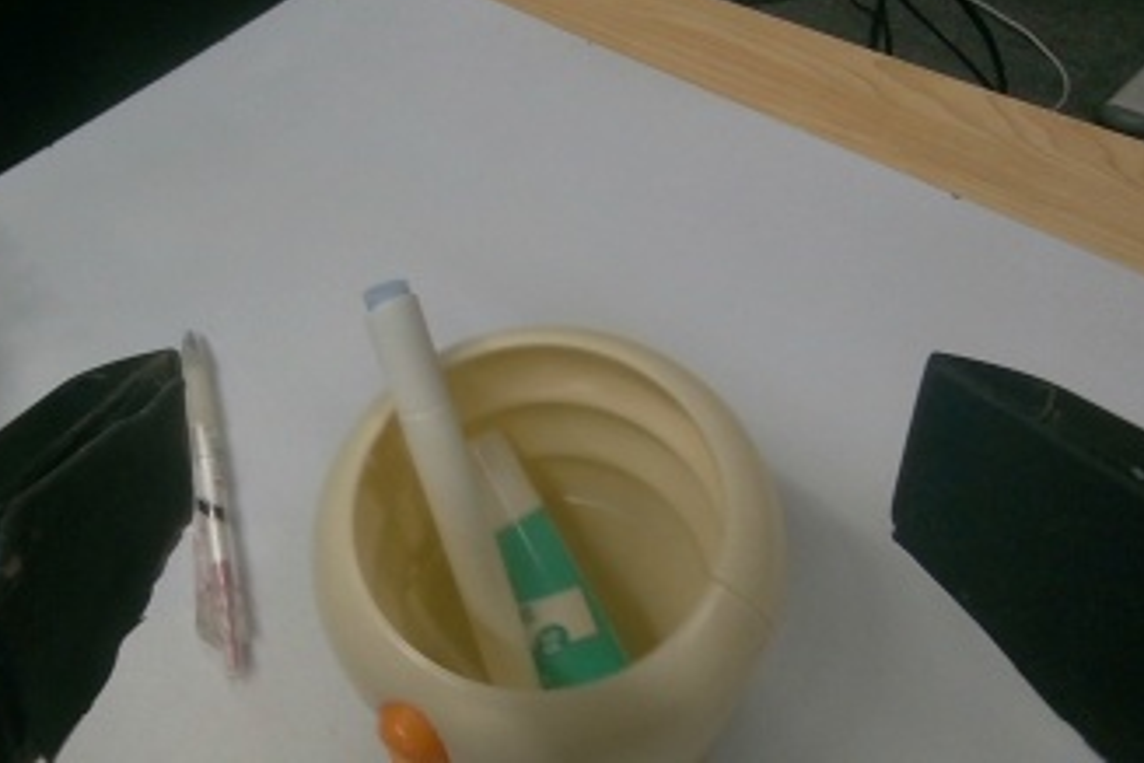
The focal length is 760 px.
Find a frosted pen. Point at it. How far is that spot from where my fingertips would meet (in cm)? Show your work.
Where the fingertips would meet: at (523, 400), depth ≈ 11.2 cm
Frosted pen: at (456, 498), depth ≈ 17.4 cm
Ahead = object depth - fingertip depth = 17.4 - 11.2 = 6.2 cm
Right of the fingertips ≈ -1.0 cm
Down from the fingertips ≈ 2.7 cm
Straight-line distance = √(ahead² + right² + down²) = √(6.2² + (-1.0)² + 2.7²) = 6.8 cm
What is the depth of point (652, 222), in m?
0.33
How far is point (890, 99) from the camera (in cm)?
37.8
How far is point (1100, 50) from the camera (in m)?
1.23
